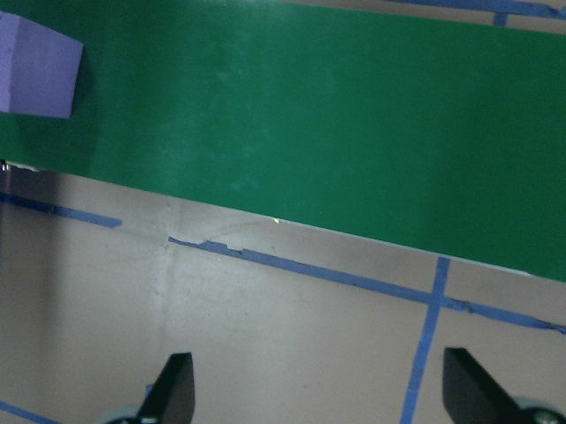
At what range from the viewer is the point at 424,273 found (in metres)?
0.348

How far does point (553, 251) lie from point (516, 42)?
5.28 inches

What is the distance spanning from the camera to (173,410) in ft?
0.394

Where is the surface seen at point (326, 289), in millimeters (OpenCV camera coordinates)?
(36, 70, 368)

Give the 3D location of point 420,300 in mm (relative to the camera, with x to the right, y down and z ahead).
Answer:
(115, 77, 351)

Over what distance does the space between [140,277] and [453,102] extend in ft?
1.055

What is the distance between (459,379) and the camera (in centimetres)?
13.1

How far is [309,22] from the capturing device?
0.921ft

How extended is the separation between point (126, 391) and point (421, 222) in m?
0.348

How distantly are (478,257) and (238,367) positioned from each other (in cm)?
24.5

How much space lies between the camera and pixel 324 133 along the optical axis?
0.286 m

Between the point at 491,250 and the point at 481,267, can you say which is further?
the point at 481,267

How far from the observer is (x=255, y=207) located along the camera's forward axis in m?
0.301

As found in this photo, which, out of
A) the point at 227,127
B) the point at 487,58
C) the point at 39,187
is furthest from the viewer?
the point at 39,187

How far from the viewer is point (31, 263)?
17.04 inches

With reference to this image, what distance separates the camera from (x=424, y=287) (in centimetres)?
35.0

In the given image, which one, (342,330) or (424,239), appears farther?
(342,330)

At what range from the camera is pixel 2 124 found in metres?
0.340

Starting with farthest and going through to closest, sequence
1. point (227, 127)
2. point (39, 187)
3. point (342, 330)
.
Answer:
1. point (39, 187)
2. point (342, 330)
3. point (227, 127)

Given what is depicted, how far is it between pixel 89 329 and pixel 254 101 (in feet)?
0.995

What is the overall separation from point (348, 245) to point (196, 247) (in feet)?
0.470

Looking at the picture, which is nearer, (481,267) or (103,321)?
(481,267)

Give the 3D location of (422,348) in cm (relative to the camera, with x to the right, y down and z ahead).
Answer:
(11.8, 11.9, 35.5)
